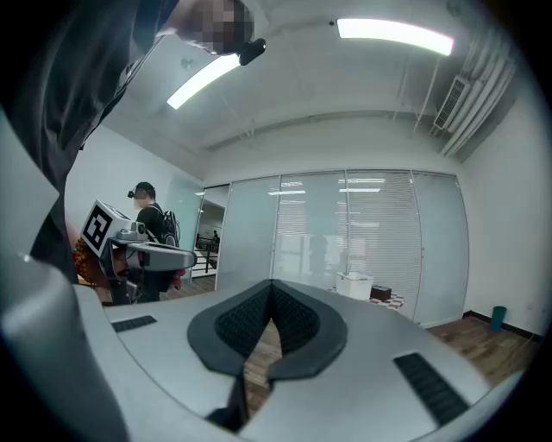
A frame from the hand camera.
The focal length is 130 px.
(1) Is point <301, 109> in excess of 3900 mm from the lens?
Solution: No.
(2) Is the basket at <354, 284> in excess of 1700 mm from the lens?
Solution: No.
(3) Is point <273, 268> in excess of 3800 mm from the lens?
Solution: No.
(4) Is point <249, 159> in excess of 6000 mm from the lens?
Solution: No.
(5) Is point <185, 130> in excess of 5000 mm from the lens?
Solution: No.
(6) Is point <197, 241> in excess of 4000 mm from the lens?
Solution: No.
